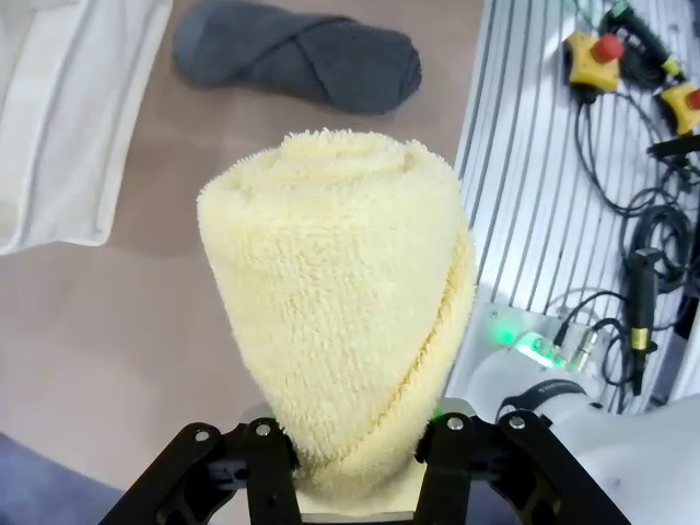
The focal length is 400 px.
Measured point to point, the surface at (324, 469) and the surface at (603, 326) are 23.8 inches apart.
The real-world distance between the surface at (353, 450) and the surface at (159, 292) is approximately 12.5 inches.
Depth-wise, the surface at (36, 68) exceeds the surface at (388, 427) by 5.9 inches.
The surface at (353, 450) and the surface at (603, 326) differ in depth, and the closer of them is the surface at (353, 450).
